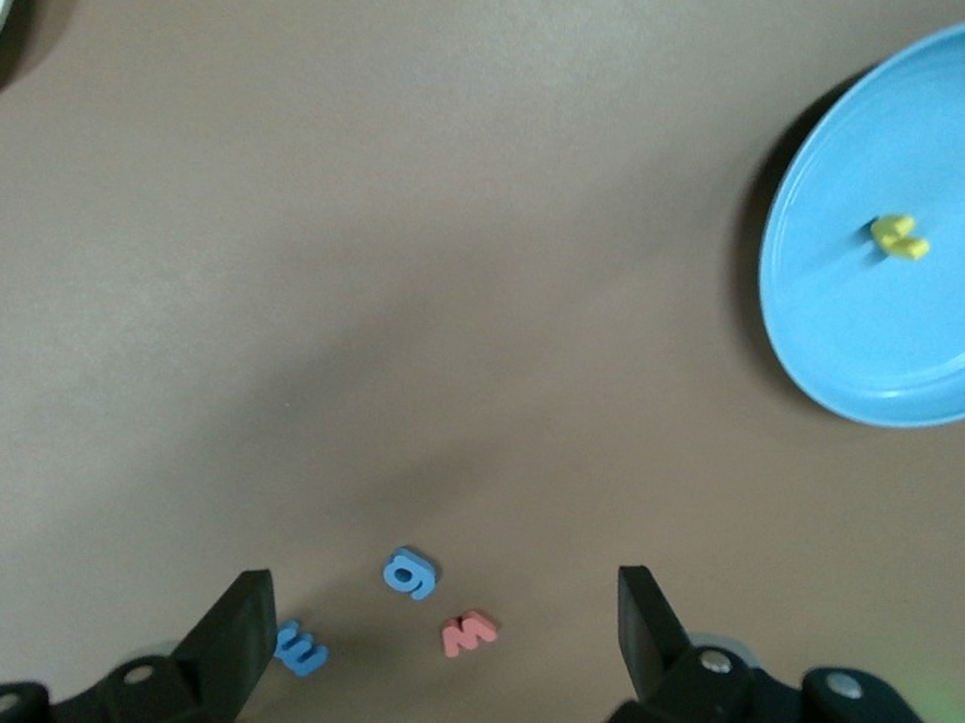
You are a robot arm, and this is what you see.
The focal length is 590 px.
**Question:** Along the camera axes (x right, y down, z forward), how far is the yellow letter from the camera in each direction? Give signed values in centimeters.
**Answer:** (20.4, -6.2, 28.5)

